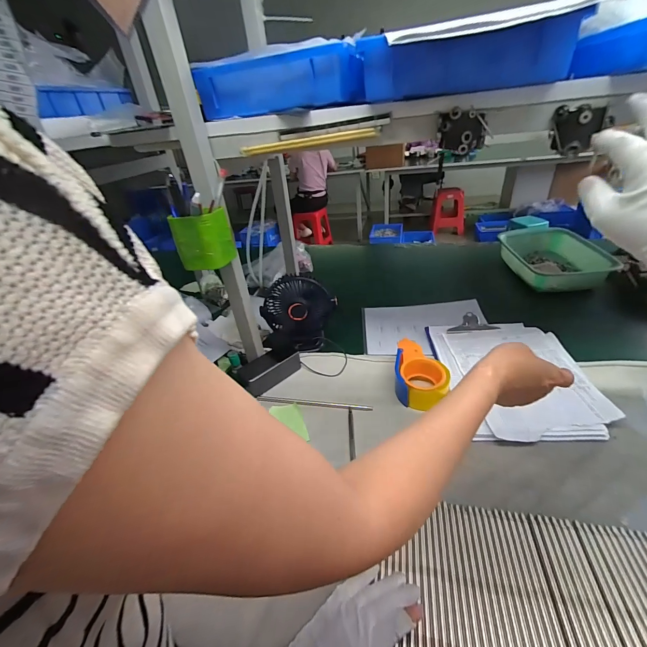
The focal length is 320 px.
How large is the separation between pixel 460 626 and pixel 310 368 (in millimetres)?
465

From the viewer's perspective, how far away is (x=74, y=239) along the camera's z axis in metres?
0.071

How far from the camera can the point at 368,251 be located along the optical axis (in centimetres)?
136.4

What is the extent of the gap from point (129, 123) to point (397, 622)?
2.735 feet

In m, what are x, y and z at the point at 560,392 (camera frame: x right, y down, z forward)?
(0.427, 0.124, 0.572)

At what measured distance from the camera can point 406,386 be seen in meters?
0.571

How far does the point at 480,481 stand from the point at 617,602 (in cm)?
16.5

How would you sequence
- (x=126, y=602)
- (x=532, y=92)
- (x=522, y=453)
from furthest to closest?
(x=522, y=453), (x=532, y=92), (x=126, y=602)

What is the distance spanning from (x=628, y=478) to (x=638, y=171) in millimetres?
440

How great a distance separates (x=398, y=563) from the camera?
15.10 inches

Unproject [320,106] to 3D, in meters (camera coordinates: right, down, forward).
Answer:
(-0.004, -0.297, 0.436)

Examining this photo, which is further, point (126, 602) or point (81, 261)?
point (126, 602)

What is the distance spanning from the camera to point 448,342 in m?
0.716

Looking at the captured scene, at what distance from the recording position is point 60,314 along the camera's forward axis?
66 millimetres

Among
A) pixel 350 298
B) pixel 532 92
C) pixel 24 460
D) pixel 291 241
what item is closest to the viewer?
pixel 24 460

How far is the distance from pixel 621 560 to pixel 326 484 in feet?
1.437

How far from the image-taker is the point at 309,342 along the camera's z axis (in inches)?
29.95

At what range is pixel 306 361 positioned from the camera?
72.5 cm

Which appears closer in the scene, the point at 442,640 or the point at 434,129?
the point at 442,640

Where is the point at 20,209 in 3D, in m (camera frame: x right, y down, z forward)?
(-0.061, -0.023, 0.064)

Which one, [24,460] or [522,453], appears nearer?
[24,460]

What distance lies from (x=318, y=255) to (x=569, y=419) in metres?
1.023

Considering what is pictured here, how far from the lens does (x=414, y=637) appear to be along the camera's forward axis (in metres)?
0.328
